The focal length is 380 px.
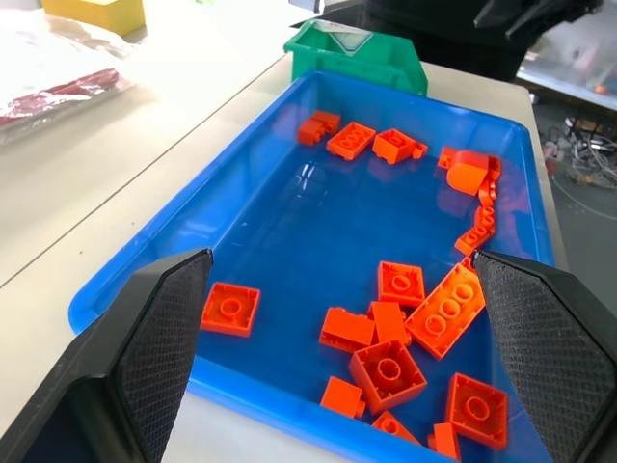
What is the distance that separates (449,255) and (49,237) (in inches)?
11.54

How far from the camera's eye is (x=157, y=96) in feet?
1.412

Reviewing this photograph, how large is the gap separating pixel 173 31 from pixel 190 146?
0.326 meters

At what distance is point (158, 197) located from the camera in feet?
1.009

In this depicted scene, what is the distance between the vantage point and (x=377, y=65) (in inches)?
15.22

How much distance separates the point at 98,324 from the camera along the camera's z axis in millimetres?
63

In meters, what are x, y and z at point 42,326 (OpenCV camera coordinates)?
(-0.153, 0.053, 0.217)

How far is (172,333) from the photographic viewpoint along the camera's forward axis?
0.243 feet

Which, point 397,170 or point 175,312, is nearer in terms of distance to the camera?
point 175,312

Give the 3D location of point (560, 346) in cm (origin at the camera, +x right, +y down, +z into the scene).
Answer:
(4.4, 2.0, 6.6)

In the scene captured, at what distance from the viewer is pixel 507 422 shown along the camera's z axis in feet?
0.632

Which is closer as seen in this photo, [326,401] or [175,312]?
[175,312]

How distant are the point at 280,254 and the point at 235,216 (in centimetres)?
4.8

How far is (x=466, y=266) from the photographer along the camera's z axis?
27.4 centimetres

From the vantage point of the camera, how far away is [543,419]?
7.1cm

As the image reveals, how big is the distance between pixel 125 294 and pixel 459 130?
381mm

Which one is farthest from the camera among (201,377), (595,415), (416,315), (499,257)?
(416,315)

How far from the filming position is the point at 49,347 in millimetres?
209

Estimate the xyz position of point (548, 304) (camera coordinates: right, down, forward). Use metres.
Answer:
(0.045, 0.013, 0.070)

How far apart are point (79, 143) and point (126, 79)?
12.4 centimetres

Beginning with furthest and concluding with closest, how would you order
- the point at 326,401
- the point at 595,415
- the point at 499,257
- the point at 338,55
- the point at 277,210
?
the point at 338,55 > the point at 277,210 > the point at 326,401 > the point at 499,257 > the point at 595,415

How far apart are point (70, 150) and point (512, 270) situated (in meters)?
0.374

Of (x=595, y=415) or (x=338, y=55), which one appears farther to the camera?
(x=338, y=55)
